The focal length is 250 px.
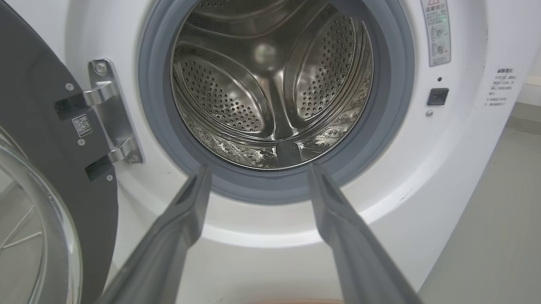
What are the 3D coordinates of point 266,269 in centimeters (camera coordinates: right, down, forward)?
(-0.9, 22.4, 46.3)

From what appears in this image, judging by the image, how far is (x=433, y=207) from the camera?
15.65 inches

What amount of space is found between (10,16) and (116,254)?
391 millimetres

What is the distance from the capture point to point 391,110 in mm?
330

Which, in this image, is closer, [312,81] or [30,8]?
[30,8]

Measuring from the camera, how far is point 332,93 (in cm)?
73.5

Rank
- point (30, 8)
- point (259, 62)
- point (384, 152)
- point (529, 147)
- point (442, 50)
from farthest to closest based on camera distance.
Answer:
1. point (529, 147)
2. point (259, 62)
3. point (384, 152)
4. point (442, 50)
5. point (30, 8)

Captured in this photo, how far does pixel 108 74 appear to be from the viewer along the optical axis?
0.949 ft

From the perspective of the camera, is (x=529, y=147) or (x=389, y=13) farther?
(x=529, y=147)

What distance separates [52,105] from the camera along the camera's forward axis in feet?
0.75

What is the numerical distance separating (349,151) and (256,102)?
40.4 cm

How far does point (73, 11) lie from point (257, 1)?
44.6 cm

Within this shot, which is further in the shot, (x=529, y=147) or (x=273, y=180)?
(x=529, y=147)

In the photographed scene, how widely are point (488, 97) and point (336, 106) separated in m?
0.44

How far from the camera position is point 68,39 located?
257mm

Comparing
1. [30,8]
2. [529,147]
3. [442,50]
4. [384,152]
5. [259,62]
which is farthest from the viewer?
[529,147]

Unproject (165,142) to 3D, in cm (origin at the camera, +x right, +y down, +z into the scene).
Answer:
(-14.7, -1.4, 34.1)

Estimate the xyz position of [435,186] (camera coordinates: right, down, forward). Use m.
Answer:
(0.249, 0.053, 0.374)

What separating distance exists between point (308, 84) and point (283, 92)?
7.5 centimetres

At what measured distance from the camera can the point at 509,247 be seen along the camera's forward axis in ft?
2.19

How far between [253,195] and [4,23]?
33.6cm

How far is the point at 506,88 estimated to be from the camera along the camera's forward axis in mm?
299

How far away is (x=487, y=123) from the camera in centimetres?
32.3
